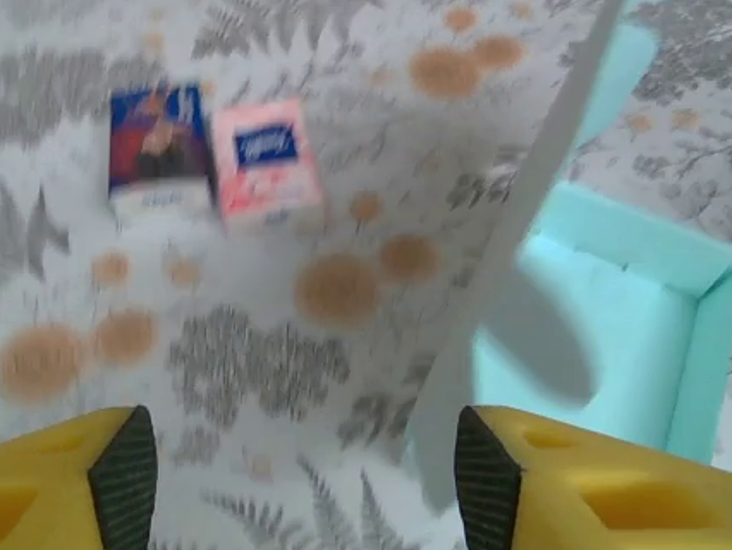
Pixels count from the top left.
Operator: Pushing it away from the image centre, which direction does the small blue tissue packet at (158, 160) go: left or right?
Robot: left
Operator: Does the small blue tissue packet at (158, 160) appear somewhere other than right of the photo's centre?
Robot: yes
